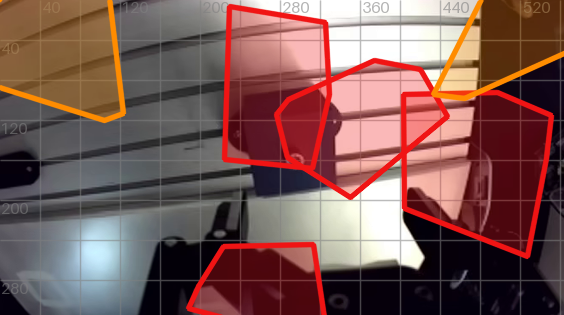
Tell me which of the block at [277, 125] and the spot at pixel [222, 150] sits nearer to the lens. The block at [277, 125]
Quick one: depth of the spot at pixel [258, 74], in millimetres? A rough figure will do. 310 mm
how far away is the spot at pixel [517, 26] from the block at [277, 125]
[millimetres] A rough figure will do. 1593 mm
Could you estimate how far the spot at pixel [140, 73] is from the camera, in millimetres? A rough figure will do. 296 mm
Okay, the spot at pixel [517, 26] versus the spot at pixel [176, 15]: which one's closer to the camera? The spot at pixel [176, 15]
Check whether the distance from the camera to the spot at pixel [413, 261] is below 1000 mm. Yes
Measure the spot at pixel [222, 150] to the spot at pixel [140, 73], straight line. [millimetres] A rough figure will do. 120 mm
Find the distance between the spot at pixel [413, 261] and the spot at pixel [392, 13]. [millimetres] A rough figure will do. 351 mm
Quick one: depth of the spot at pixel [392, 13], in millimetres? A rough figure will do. 290 mm
